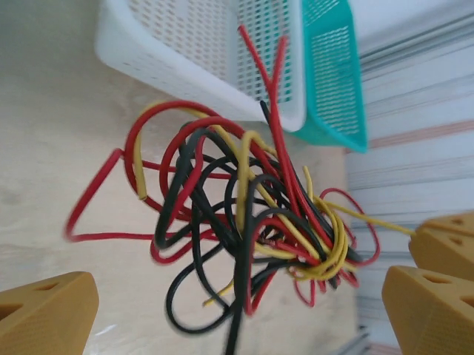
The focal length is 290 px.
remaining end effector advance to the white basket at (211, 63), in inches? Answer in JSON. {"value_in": 14.1}
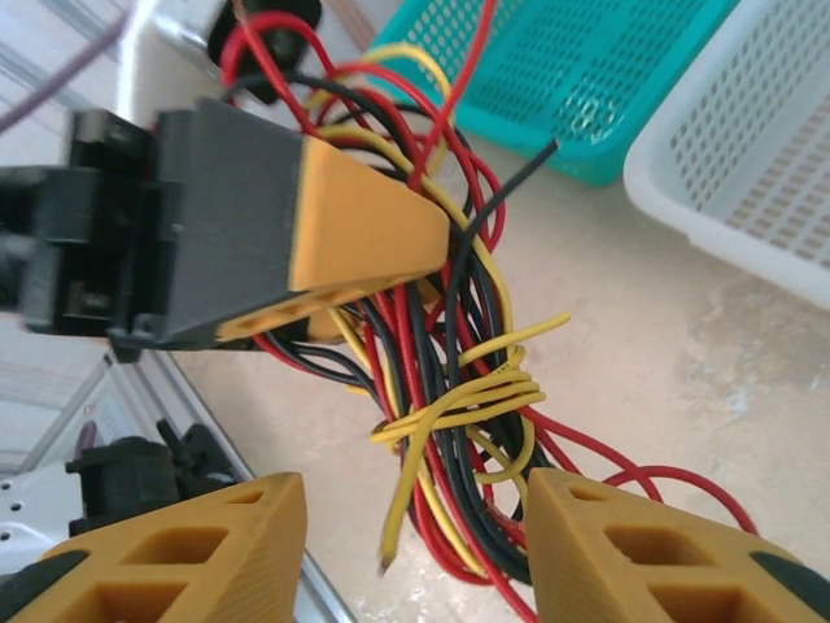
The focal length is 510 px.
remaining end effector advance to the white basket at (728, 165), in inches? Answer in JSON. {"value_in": 11.9}
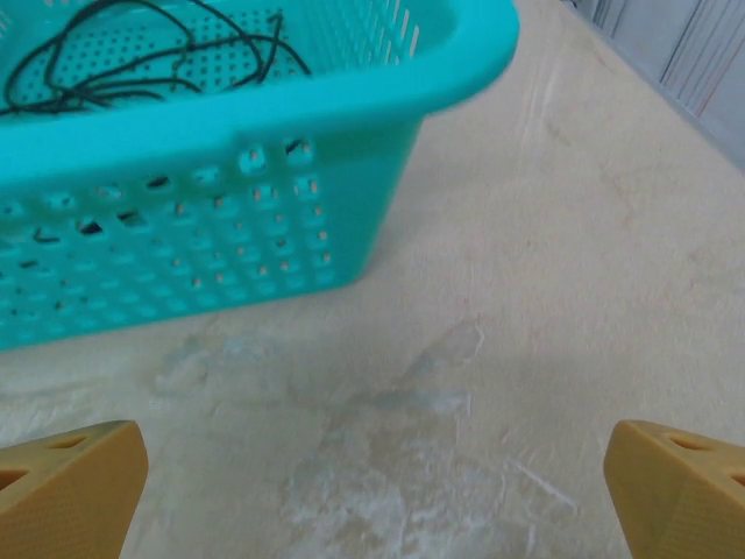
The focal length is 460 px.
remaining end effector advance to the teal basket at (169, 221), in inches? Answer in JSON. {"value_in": 1.8}
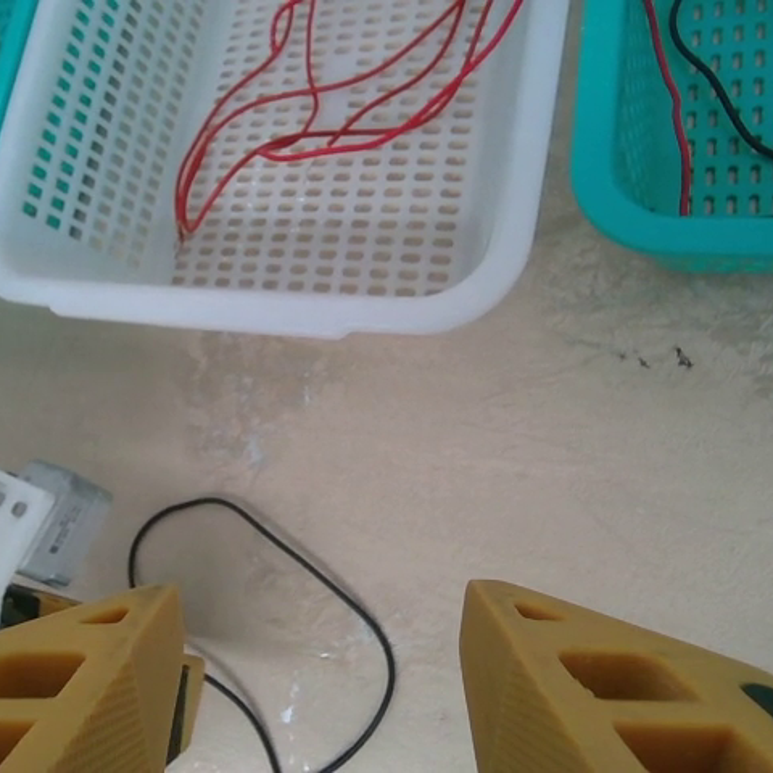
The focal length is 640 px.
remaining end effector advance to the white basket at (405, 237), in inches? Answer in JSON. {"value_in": 10.7}
